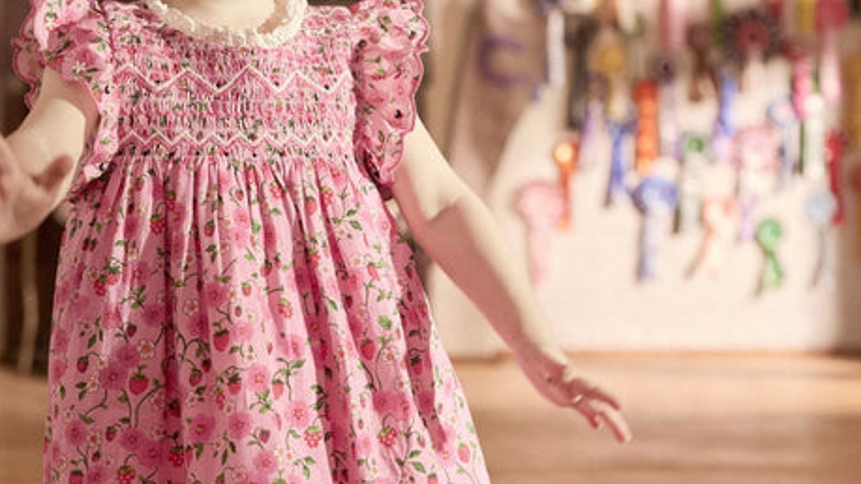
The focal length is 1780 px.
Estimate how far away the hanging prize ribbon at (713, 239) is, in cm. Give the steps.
Edge pixels: (719, 198), (700, 277)
Physical size ≈ 30.4 cm
Apparent size = √((719 - 700)² + (277 - 198)²) = 81 px
Depth = focal length · physical size / apparent size = 1780 · 30.4 / 81 = 668.0 cm
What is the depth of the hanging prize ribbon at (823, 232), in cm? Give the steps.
Edge pixels: (818, 186), (823, 279)
Physical size ≈ 35.5 cm
Apparent size = √((823 - 818)² + (279 - 186)²) = 93 px
Depth = focal length · physical size / apparent size = 1780 · 35.5 / 93 = 679.5 cm
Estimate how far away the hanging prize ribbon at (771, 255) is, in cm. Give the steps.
Edge pixels: (769, 217), (770, 291)
Physical size ≈ 28.3 cm
Apparent size = √((770 - 769)² + (291 - 217)²) = 74 px
Depth = focal length · physical size / apparent size = 1780 · 28.3 / 74 = 680.7 cm
